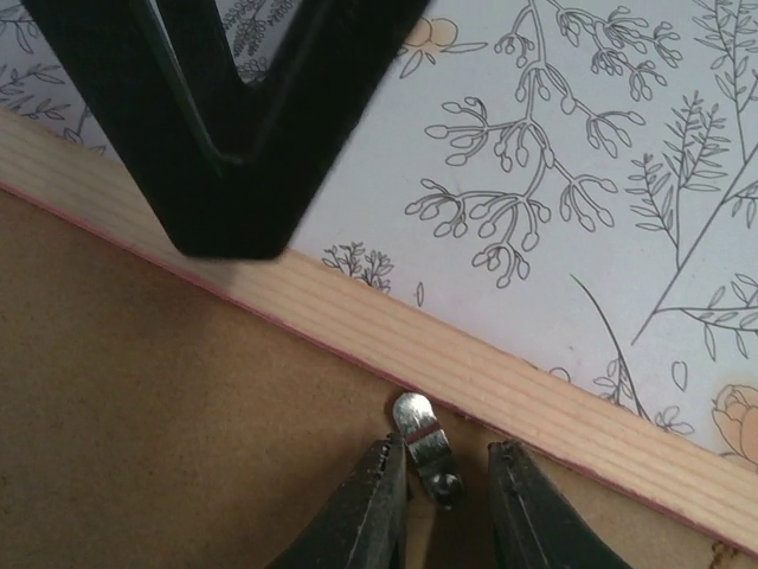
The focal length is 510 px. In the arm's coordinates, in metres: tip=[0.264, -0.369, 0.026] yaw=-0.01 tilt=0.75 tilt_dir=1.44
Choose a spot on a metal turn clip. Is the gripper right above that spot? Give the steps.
Metal turn clip: at (415, 420)
Going straight down, the gripper lands at: (443, 467)
Gap right in the image ≈ -0.005 m
Gap up in the image ≈ 0.009 m
Image right, in the arm's axes = (cos(yaw), sin(yaw)) = (cos(-0.01), sin(-0.01)) = (1.000, -0.010)
Image up, in the arm's axes = (-sin(yaw), cos(yaw)) = (0.010, 1.000)
Move = gap right × image right + gap up × image up = -0.005 × (1.000, -0.010) + 0.009 × (0.010, 1.000) = (-0.005, 0.009) m
Target = tip + move = (0.264, -0.369) + (-0.005, 0.009) = (0.259, -0.360) m
Distance to move = √((-0.005)² + 0.009²) = 0.010 m
Lined up (within 0.02 m)? 0.010 < 0.02, so yes
